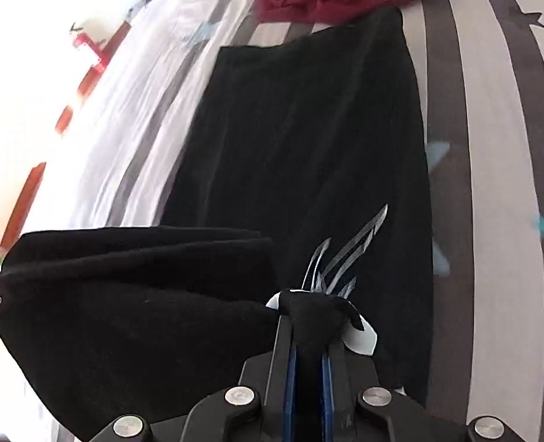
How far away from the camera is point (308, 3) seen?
55.0 cm

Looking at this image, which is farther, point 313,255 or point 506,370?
point 313,255

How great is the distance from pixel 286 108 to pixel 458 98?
0.208 meters

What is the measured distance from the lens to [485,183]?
29.8 centimetres

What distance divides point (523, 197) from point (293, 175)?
23.5cm

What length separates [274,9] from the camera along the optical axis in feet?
1.913

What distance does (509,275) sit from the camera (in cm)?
25.6

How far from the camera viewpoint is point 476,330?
24.9 centimetres

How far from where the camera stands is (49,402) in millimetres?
162

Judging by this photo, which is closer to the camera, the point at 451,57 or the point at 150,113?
the point at 451,57

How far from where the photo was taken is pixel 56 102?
1890mm

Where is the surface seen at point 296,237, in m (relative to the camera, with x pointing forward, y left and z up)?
(0.341, -0.024, -0.015)

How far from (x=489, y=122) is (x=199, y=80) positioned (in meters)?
0.443

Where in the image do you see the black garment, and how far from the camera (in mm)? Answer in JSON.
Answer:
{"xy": [308, 140], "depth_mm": 392}

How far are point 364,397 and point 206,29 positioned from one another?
74.3 cm

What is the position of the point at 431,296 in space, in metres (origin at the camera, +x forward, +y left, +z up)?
(0.272, -0.131, -0.063)

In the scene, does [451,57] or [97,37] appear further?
[97,37]

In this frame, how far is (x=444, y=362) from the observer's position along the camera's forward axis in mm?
249
